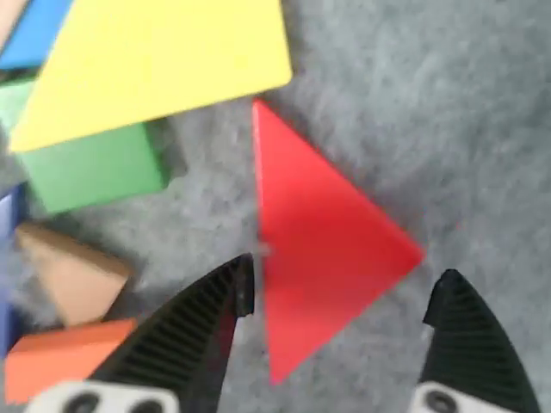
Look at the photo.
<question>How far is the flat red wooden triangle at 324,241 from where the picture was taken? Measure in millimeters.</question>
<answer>Approx. 117 millimeters</answer>
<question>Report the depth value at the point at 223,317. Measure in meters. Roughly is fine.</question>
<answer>Approx. 0.10 meters</answer>
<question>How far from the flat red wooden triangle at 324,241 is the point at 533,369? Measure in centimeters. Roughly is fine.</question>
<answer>Approx. 10 centimeters</answer>
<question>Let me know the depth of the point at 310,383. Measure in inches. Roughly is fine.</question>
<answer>Approx. 6 inches</answer>
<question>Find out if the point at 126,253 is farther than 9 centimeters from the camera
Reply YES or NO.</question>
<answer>YES</answer>
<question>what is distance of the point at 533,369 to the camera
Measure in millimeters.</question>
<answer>Approx. 145 millimeters</answer>
